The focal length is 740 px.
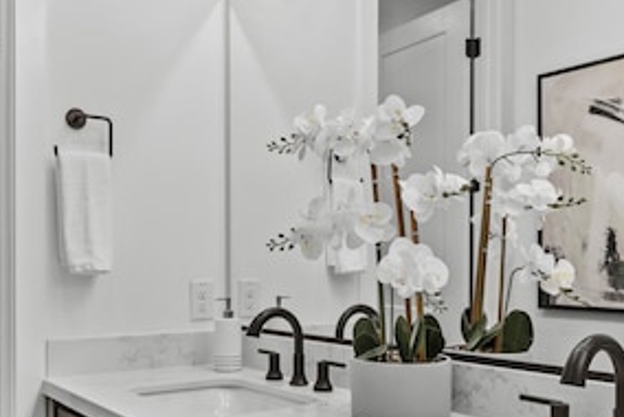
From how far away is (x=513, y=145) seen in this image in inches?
51.2

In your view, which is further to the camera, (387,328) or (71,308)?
(71,308)

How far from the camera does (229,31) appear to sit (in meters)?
2.16

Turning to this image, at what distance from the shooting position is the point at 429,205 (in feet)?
4.28

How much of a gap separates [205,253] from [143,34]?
618 millimetres

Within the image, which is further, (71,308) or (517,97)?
(71,308)

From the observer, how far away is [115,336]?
6.15ft

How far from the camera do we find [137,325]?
6.32 feet

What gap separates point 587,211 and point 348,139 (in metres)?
0.43

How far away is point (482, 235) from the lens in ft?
4.47

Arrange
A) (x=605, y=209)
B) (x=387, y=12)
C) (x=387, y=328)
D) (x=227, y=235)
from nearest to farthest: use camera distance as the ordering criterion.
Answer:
(x=605, y=209), (x=387, y=328), (x=387, y=12), (x=227, y=235)

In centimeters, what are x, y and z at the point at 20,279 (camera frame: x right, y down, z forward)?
(-71, 18, 175)

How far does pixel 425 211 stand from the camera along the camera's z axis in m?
1.31

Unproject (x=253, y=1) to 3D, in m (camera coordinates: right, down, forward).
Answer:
(-0.16, -0.57, 2.09)

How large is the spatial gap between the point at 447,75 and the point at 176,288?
3.11 feet

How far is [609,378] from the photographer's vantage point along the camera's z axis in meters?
1.15

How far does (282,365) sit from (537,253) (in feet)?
2.75

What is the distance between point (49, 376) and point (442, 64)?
3.84 ft

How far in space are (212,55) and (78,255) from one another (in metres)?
0.72

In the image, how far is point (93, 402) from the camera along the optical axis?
57.9 inches

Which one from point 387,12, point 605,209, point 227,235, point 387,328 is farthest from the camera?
point 227,235

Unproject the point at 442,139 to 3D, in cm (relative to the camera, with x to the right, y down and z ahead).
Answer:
(26, -13, 151)

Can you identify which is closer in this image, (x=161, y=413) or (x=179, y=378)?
(x=161, y=413)
